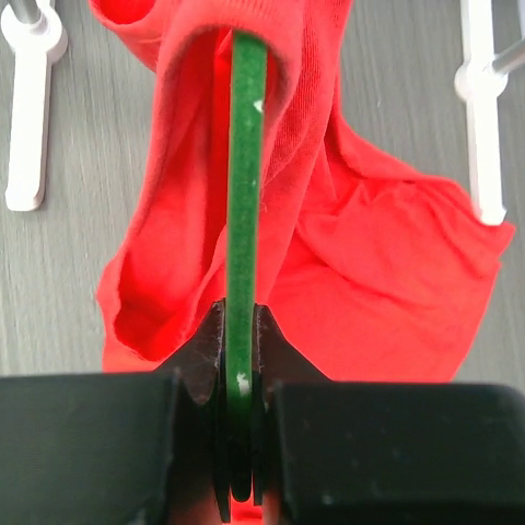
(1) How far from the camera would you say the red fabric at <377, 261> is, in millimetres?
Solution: 499
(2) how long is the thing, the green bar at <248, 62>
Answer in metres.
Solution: 0.072
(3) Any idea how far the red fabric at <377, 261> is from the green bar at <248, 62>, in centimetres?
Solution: 45.6
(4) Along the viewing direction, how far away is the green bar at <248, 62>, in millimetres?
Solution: 68
